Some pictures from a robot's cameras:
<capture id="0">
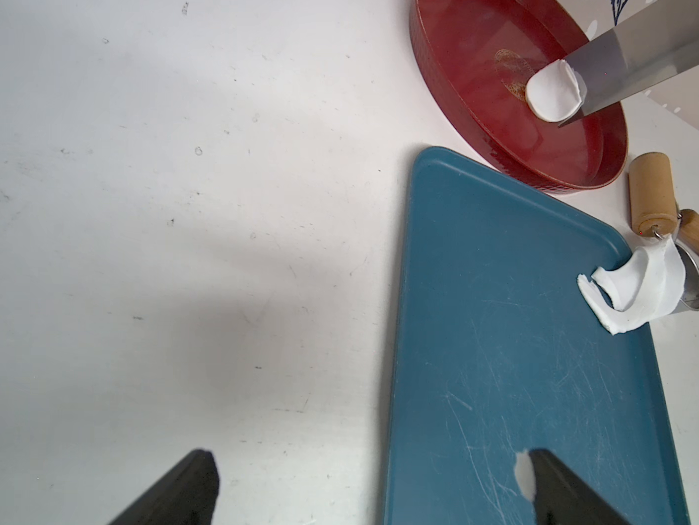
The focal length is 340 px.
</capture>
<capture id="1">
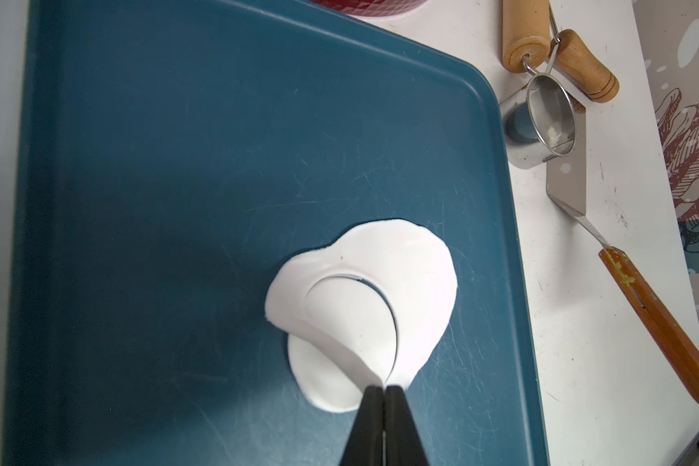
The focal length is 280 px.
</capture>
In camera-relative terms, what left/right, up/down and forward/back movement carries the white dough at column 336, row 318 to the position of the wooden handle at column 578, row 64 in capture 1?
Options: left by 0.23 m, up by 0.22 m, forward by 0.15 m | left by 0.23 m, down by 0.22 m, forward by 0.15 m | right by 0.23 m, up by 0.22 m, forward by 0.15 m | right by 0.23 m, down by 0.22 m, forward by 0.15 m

right by 0.23 m, up by 0.22 m, forward by 0.15 m

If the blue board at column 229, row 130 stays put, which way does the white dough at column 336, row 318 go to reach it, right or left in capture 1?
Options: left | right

left

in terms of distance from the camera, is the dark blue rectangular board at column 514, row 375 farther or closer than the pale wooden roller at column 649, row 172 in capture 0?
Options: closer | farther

closer

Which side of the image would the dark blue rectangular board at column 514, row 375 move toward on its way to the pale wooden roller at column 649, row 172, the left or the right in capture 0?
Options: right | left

right

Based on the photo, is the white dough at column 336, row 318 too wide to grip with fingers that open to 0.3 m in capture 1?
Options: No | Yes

No

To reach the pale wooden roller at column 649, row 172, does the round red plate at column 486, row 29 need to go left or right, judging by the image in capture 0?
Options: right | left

right

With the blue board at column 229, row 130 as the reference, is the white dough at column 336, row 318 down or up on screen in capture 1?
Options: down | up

down

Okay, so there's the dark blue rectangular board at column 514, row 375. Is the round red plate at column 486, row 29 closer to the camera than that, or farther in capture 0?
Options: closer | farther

farther

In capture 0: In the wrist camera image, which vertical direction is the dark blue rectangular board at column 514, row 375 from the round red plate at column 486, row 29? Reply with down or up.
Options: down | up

down

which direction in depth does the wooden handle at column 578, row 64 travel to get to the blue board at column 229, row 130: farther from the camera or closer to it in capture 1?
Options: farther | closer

closer

